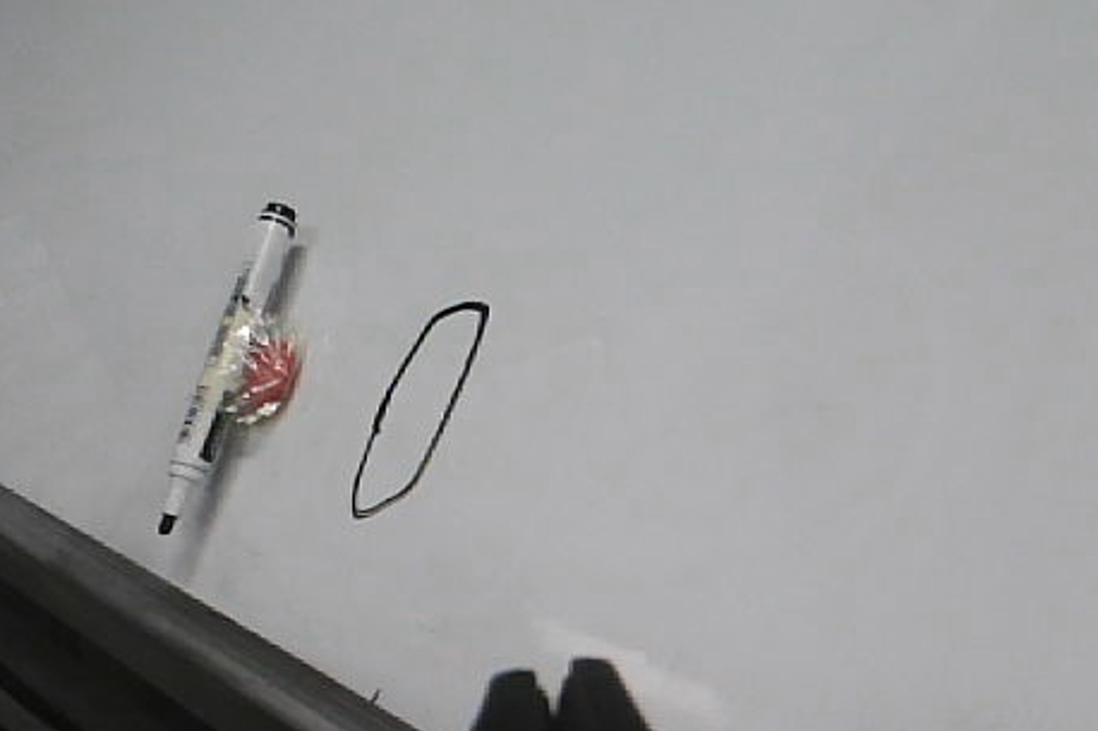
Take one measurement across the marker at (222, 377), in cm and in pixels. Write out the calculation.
True size ≈ 13.6 cm
Edges: (167, 533), (285, 203)
Apparent size = √((285 - 167)² + (533 - 203)²) = 350 px
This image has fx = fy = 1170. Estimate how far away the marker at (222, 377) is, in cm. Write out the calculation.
Depth = focal length × true size / apparent size = 1170 × 13.6 / 350 = 45.5 cm
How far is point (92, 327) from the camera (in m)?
0.55
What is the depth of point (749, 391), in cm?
33.7
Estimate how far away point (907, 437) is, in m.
0.30
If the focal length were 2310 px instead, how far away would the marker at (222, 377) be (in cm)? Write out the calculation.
Depth = focal length × true size / apparent size = 2310 × 13.6 / 350 = 89.8 cm
